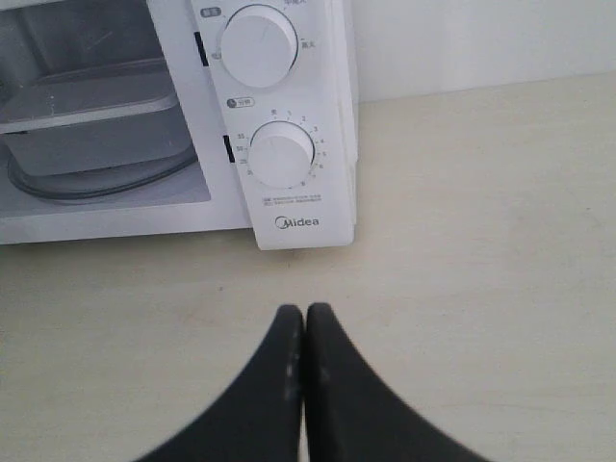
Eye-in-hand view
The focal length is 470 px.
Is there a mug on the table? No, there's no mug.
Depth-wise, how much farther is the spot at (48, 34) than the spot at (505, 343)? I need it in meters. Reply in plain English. 0.308 metres farther.
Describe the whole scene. A white appliance with two round dials and a dark window on its front stands on a light, wood-look surface near a white wall. The surface in front of it and to its right is clear. A dark, pointed shape, likely part of the gripper, reaches up from the bottom edge of the view.
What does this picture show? It shows the lower part of a white Midea appliance with two round knobs, sitting on a pale wood-look surface.
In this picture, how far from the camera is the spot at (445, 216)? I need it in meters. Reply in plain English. 0.436 metres from the camera.
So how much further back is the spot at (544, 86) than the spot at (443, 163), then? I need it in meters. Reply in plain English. The spot at (544, 86) sits 0.115 metres further back.
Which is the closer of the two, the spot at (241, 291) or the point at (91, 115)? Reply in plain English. The spot at (241, 291), I think.
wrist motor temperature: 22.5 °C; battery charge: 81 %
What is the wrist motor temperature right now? The wrist motor temperature is 22.5 °C.
